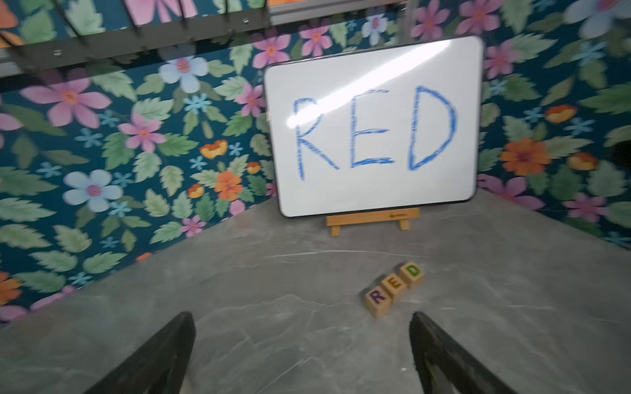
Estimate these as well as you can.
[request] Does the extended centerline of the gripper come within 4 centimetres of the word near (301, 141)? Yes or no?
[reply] Yes.
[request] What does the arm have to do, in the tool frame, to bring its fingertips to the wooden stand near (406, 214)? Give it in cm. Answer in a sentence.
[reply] The fingertips will meet the wooden stand near (406, 214) after a gripper-frame move of 21.5 centimetres to the right, 15.1 centimetres down and 34.0 centimetres forward.
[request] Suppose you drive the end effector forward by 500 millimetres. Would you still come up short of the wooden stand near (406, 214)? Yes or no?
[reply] No.
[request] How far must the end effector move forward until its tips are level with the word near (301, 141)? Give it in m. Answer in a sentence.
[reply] In the pointing direction, the distance still to close between the jaws and the word near (301, 141) is 0.402 metres.
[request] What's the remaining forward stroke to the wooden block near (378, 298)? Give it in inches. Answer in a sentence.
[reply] Looking down the gripper's axis, the fingertips are behind the wooden block near (378, 298) by 7.4 inches.
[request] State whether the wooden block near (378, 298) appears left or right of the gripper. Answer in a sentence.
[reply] To grasp the wooden block near (378, 298), the jaws have to slide right.
